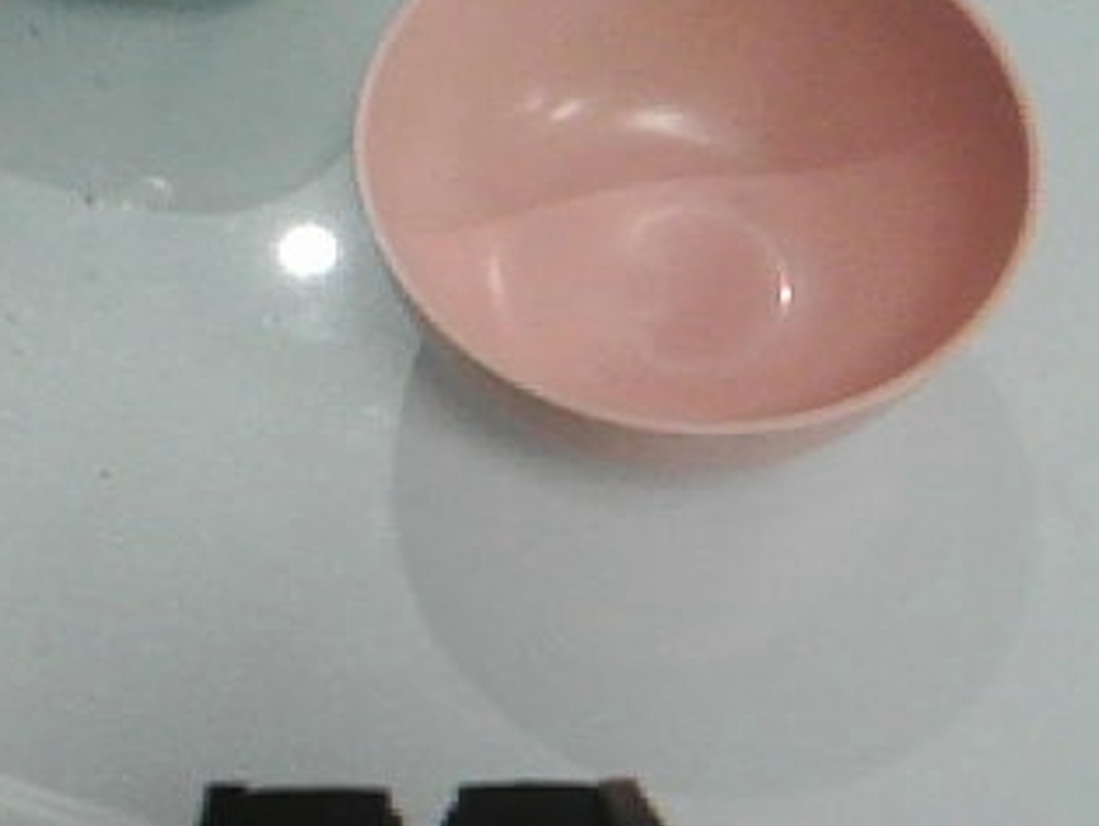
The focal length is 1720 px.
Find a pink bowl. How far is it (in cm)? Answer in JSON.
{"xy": [694, 148], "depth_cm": 39.1}
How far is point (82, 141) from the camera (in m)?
0.415
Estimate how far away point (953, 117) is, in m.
0.353
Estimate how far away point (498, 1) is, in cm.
36.6
